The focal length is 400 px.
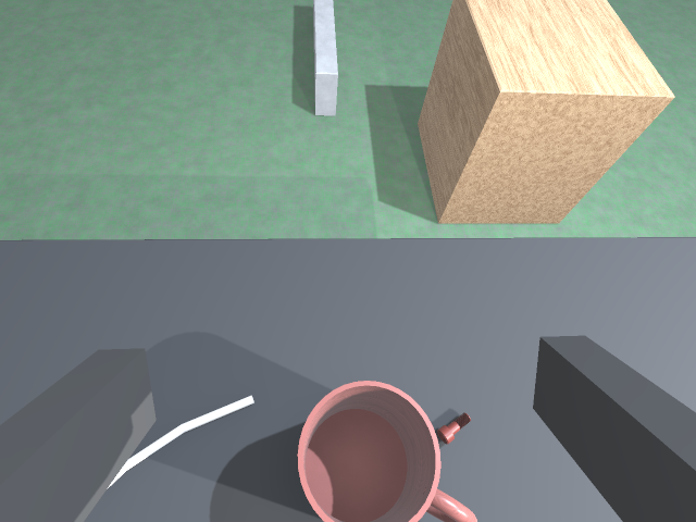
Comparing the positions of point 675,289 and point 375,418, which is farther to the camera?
point 675,289

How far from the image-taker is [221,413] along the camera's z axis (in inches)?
11.96

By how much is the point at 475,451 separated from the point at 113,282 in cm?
34.1

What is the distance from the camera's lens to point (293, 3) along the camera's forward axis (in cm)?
219.6

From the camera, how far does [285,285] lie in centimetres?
36.9

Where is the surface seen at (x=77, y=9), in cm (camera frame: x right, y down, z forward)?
(-137.5, -128.1, 201.6)

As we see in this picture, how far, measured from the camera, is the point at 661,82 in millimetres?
1076

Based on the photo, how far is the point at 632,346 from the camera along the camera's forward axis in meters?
0.365

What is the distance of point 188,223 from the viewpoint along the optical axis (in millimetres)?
1420

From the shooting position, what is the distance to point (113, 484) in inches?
11.05

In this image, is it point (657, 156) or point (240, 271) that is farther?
point (657, 156)

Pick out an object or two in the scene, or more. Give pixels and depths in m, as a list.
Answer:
- mug (373, 458): 0.298 m
- bolt (452, 429): 0.307 m

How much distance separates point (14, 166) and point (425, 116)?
63.08 inches

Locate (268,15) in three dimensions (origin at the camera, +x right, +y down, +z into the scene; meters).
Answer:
(-0.427, -1.311, 2.118)

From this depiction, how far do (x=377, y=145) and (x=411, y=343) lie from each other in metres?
1.459

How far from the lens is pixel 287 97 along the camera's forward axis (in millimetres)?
1802

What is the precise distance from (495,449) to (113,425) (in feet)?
1.011

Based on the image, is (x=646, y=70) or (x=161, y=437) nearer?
(x=161, y=437)
